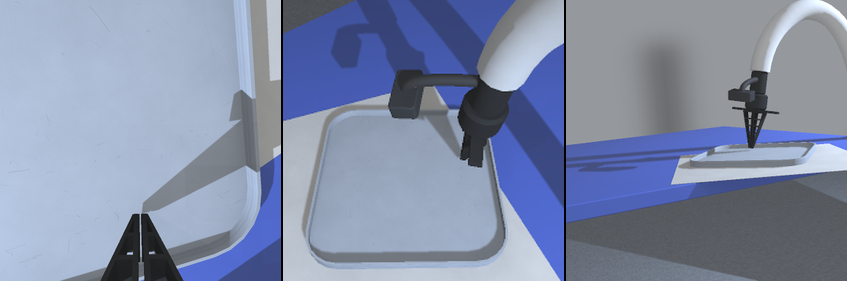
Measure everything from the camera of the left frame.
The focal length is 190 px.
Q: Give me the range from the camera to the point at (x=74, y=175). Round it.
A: 13 centimetres
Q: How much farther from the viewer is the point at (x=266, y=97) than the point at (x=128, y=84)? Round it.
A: 2 centimetres
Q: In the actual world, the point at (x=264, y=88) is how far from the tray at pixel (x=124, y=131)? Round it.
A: 12 centimetres
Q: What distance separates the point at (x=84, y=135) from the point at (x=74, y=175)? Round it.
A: 3 centimetres
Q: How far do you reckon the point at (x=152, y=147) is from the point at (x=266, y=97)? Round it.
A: 10 centimetres
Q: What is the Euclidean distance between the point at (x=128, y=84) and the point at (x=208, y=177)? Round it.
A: 10 centimetres
